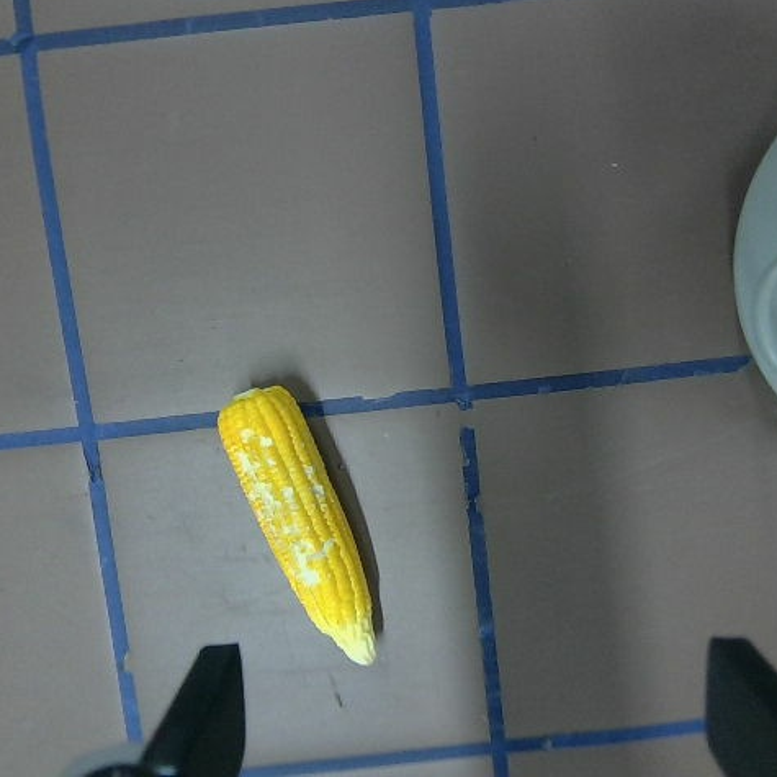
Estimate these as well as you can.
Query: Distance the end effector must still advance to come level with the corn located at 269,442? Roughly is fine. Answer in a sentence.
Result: Along the tool axis, the corn located at 269,442 sits beyond the tool tip by 0.28 m.
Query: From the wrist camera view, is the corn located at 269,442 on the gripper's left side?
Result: Yes.
